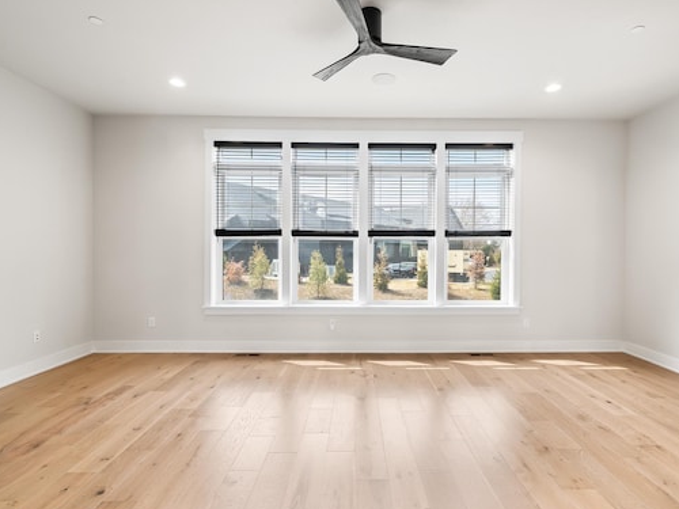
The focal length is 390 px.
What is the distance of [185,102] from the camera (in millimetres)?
4379

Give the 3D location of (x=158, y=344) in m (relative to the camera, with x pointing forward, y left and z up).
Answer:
(4.84, 2.15, -1.07)

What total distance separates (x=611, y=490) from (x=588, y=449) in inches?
17.4

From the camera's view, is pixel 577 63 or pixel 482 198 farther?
pixel 482 198

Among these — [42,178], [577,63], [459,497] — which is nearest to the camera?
[459,497]

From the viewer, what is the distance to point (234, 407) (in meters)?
3.13

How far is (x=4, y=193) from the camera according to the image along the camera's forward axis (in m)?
3.75

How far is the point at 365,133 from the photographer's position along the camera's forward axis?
15.6 ft

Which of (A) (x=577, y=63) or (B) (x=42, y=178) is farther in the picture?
(B) (x=42, y=178)

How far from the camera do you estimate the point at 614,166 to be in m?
4.62

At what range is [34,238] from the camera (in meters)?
4.07

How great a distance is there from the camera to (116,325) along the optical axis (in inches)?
192

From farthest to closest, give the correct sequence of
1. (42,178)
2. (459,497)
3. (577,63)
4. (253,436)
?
(42,178) → (577,63) → (253,436) → (459,497)

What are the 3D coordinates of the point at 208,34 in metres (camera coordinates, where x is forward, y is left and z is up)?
(3.00, 0.97, 1.65)

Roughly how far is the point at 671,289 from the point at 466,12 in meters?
3.57

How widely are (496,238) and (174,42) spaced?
12.8ft

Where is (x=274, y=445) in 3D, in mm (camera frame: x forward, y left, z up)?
(2498, 396, -1203)

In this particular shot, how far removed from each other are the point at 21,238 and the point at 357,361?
11.6 feet

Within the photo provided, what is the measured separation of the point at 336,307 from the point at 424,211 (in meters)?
1.62

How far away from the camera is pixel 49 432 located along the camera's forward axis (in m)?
2.77

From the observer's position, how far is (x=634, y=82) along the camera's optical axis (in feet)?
11.7

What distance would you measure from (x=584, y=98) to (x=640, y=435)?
325 cm

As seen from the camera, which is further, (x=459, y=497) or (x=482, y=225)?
(x=482, y=225)
